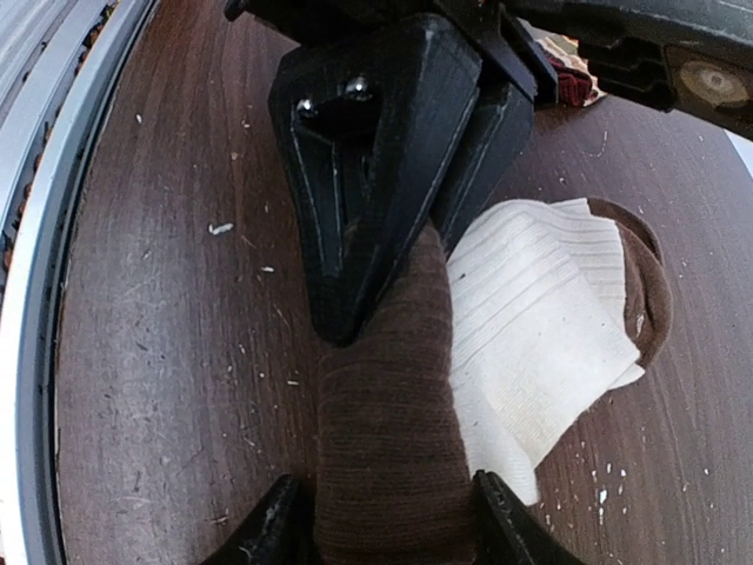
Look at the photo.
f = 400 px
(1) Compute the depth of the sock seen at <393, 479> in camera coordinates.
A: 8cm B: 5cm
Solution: A: 8cm
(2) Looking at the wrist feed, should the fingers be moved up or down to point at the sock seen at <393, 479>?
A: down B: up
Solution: B: up
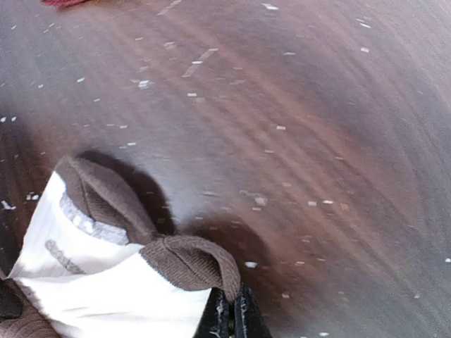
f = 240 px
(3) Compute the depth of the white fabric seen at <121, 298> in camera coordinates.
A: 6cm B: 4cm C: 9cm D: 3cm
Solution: C: 9cm
